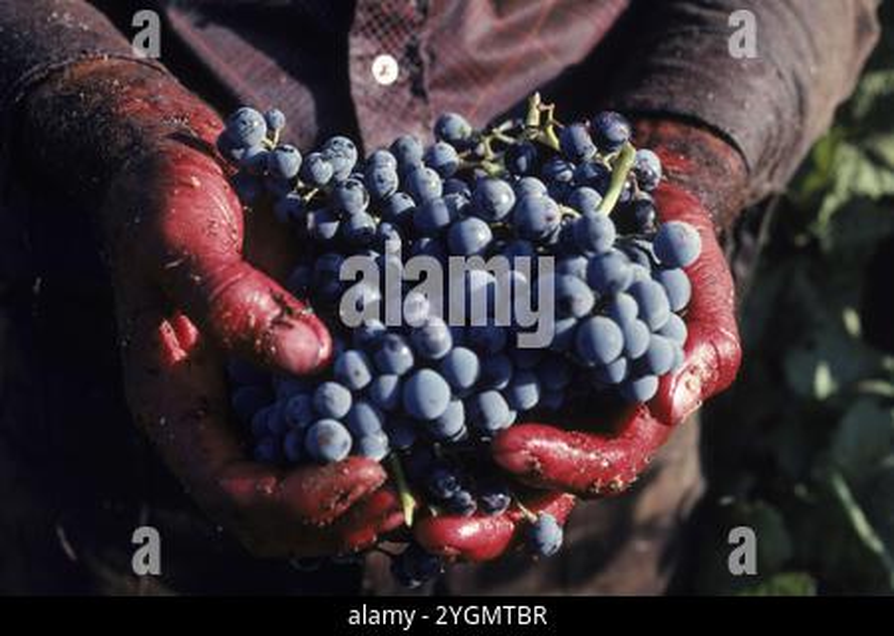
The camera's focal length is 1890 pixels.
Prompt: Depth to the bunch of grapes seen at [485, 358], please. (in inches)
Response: 29 inches.

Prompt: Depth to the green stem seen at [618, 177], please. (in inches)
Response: 30 inches.

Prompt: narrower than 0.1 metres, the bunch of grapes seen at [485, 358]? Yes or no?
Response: no

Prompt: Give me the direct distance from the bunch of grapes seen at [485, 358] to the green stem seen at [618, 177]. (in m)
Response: About 0.09 metres.

